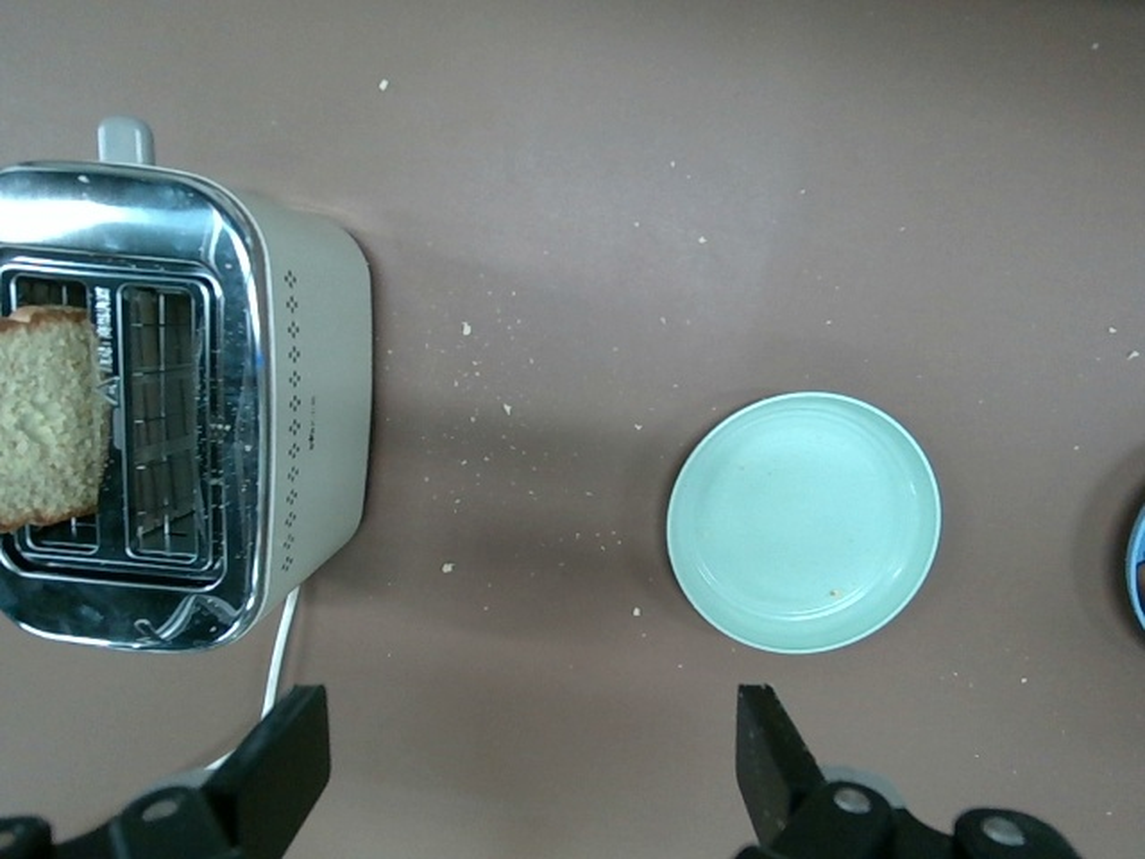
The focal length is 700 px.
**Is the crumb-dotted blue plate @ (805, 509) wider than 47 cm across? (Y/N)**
N

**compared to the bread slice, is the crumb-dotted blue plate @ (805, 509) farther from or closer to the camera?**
farther

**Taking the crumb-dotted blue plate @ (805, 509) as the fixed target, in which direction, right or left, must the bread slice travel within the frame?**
right

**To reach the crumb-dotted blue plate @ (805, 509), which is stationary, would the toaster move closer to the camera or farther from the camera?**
farther

